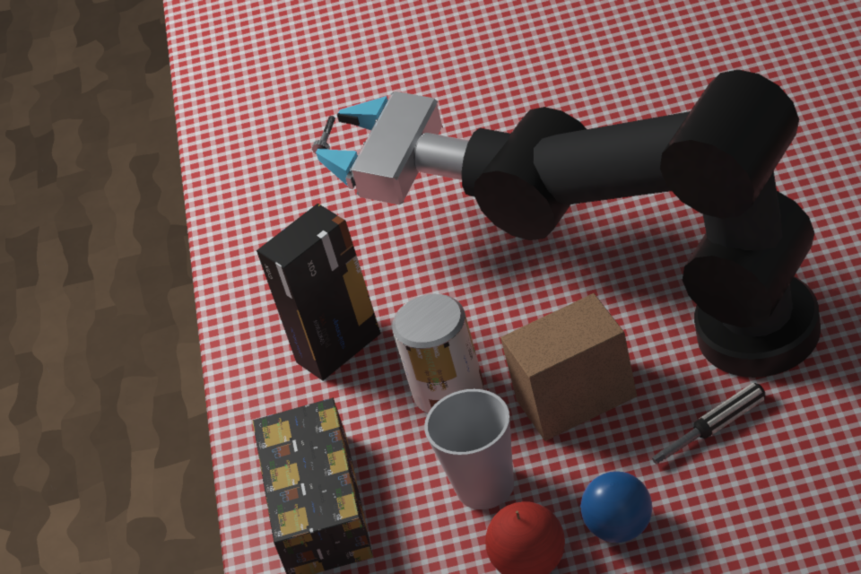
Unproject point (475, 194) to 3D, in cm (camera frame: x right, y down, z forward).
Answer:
(4.7, -9.6, 218.4)

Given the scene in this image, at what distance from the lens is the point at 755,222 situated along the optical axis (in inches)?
78.23

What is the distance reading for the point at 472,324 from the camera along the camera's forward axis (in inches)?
87.88

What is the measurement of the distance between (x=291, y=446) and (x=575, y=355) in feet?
0.964

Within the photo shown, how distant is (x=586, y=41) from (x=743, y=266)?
1.990 feet

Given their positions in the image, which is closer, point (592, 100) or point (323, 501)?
point (323, 501)

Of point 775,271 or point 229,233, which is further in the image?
point 229,233

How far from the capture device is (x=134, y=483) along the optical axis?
3.401m

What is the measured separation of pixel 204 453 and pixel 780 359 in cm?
152.8

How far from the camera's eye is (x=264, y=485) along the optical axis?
2048mm

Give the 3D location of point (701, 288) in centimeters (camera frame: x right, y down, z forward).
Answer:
(26.4, 0.1, 205.2)

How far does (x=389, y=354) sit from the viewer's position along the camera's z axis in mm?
2224

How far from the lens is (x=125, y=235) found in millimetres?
3838

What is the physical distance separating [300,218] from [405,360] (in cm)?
18.4

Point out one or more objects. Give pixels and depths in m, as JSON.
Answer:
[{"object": "box", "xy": [311, 489], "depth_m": 2.032}]

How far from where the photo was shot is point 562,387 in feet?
6.754

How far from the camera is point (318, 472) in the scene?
80.54 inches

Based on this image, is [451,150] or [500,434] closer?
[500,434]
